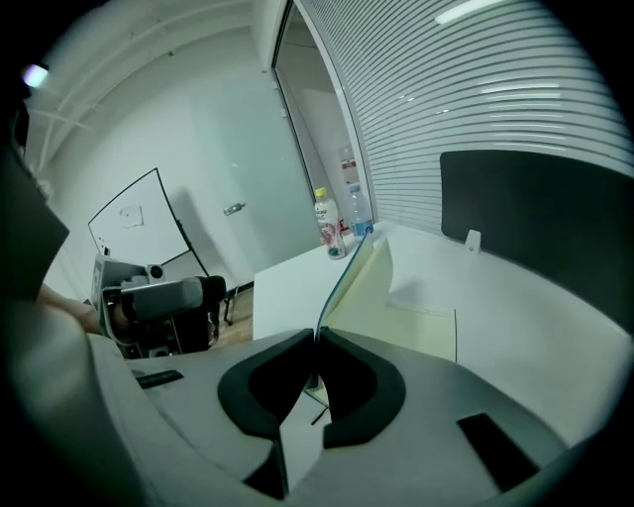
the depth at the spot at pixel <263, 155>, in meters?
About 1.249 meters.

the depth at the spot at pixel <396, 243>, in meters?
About 0.453 meters.

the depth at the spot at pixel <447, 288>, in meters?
About 0.242 meters.

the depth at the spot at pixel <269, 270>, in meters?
About 0.526 meters.

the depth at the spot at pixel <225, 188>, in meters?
About 1.238 meters.

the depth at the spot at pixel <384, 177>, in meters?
About 0.569 meters.

